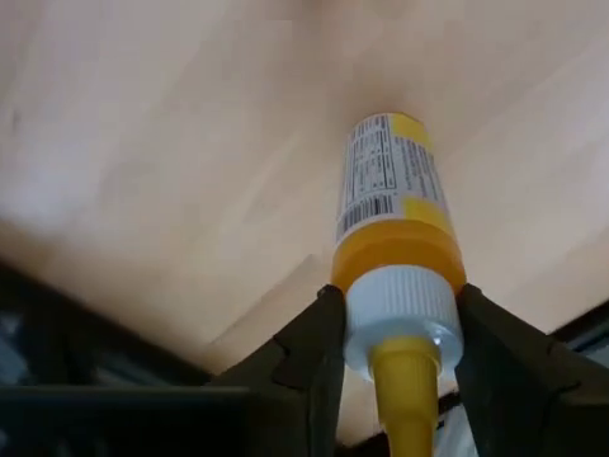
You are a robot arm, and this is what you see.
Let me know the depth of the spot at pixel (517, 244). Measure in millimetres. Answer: Close to 189 mm.
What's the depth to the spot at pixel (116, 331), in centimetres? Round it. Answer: The camera is 23 cm from the spot at pixel (116, 331).
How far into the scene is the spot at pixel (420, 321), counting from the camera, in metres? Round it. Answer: Around 0.08 m.
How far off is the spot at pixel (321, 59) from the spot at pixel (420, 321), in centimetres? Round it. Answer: About 11 cm apart.
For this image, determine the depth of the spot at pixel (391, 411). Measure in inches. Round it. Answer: 3 in.
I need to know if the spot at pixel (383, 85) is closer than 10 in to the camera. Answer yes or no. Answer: yes
